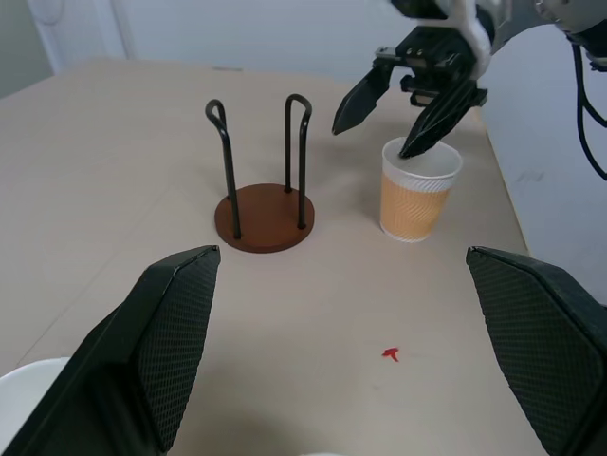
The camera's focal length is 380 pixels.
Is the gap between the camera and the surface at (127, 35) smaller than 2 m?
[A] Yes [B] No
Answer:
A
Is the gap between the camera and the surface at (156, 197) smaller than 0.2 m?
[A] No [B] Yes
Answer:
A
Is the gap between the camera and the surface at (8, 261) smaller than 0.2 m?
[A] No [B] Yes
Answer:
A
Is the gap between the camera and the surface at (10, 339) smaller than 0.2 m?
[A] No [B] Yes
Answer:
A
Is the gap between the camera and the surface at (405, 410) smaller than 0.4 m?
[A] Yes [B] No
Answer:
A
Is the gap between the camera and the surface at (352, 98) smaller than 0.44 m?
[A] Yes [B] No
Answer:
A
